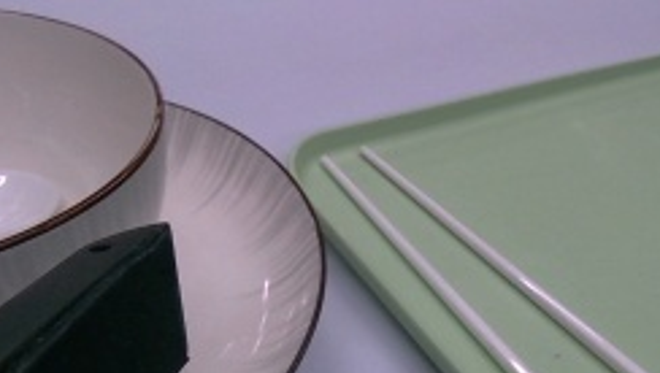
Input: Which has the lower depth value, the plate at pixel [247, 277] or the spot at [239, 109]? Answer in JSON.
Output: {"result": "plate at pixel [247, 277]"}
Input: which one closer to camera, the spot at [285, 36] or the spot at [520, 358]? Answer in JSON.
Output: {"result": "spot at [520, 358]"}
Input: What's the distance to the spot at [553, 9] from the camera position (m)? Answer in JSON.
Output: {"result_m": 0.495}
